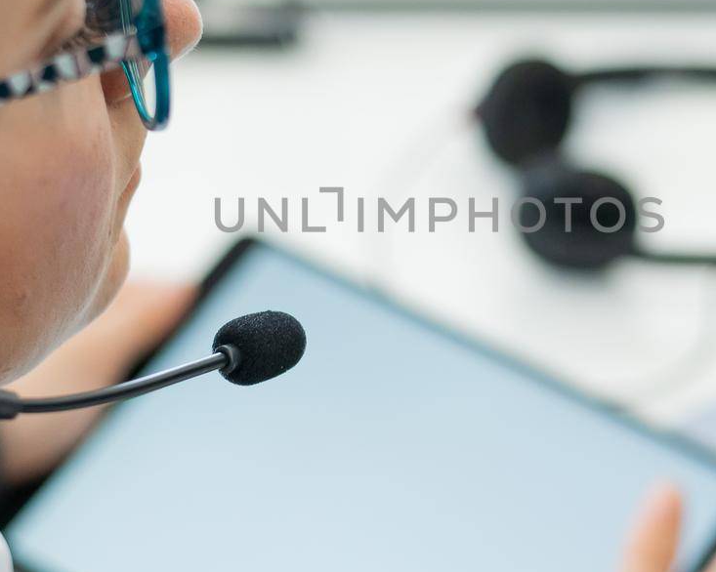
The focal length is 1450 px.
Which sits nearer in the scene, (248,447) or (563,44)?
(248,447)

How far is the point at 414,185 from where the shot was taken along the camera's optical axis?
85 cm

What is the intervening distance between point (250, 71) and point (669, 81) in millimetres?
264

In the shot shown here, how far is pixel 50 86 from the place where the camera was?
0.40 meters

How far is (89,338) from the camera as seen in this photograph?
2.41 feet

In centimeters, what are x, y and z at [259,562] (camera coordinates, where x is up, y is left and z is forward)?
(-12, 4, 65)

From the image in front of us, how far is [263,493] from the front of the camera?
2.19 feet

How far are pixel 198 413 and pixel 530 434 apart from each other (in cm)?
16

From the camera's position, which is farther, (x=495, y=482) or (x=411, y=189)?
(x=411, y=189)

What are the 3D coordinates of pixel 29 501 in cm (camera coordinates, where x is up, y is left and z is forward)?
(-10, 15, 68)

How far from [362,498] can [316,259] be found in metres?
0.17

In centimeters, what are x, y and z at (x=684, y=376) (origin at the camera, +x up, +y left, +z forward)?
(-5, -17, 73)

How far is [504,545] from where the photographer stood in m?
0.64

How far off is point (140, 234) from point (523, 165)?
22 centimetres

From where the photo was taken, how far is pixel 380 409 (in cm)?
69

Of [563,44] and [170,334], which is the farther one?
[563,44]

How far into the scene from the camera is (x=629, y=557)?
62 cm

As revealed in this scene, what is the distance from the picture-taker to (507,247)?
807mm

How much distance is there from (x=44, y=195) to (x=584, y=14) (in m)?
0.58

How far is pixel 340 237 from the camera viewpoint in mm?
822

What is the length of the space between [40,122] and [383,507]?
1.02 ft
